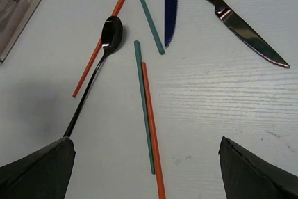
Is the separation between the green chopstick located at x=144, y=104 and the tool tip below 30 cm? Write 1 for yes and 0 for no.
1
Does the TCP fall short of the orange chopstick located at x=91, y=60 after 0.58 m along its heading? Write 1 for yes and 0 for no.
0
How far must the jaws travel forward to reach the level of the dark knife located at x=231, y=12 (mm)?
232 mm
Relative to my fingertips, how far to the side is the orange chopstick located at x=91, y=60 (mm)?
Left 97 mm
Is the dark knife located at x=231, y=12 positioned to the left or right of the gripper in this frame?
Right
